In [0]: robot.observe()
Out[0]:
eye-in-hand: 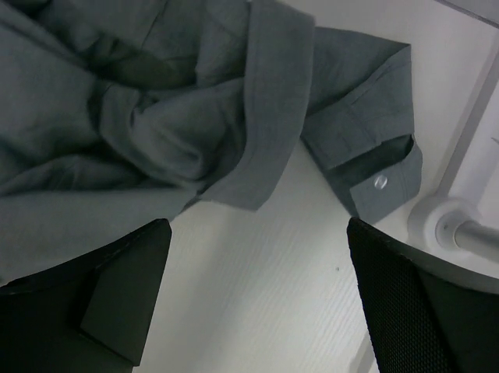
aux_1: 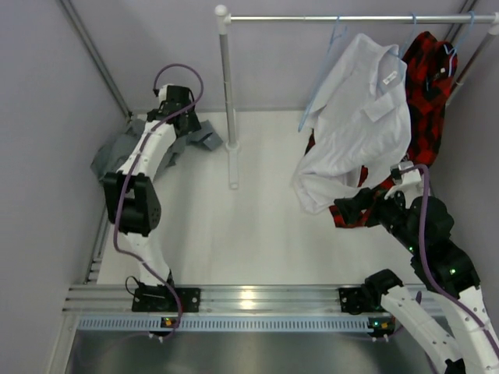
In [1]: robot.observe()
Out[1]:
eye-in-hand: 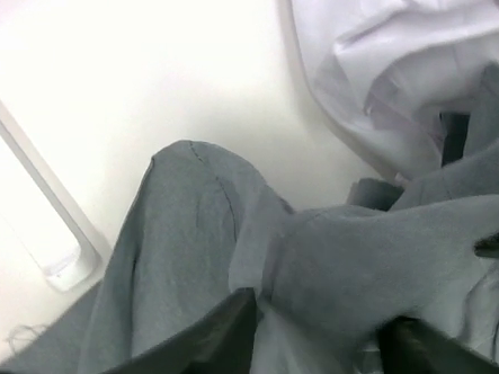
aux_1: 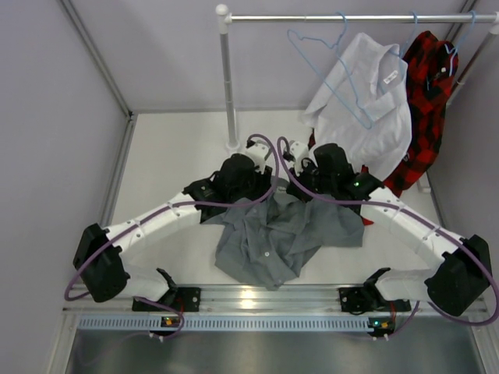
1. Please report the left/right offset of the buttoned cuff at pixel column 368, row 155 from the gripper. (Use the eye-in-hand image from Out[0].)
right: 9.3 cm
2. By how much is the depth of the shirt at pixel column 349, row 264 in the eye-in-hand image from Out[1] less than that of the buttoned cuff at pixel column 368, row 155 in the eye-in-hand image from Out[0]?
12.5 cm
